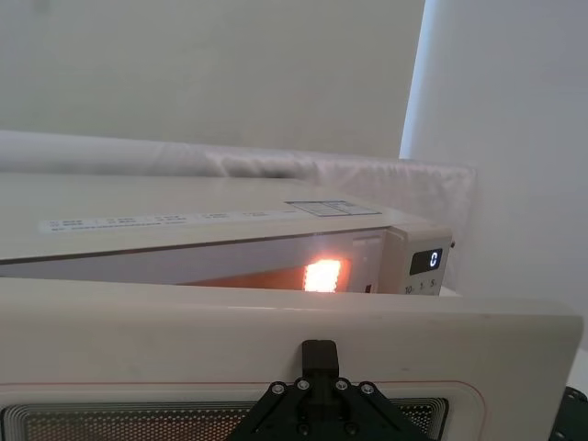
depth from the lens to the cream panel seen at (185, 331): 15.9cm
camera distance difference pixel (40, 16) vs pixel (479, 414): 27.5cm
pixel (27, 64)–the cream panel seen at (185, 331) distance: 49.2cm
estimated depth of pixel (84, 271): 20.1cm
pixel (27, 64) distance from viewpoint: 46.3cm
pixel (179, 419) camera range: 16.5cm
